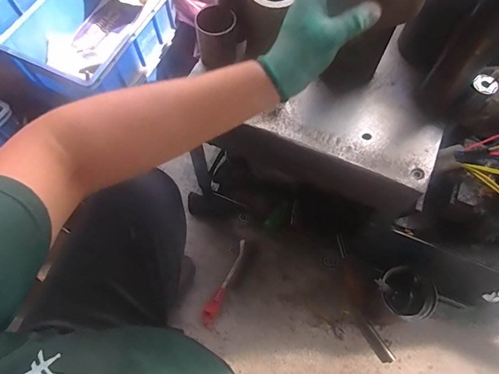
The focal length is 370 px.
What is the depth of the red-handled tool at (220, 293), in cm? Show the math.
Edge pixels: (246, 247), (203, 324)
True span across the line of sight ≈ 23.3 cm
Span in pixels = √((246 − 203)² + (324 − 247)²) = 88 px
Depth = focal length × true span ÷ span in pixels = 370 × 23.3 ÷ 88 = 98.0 cm
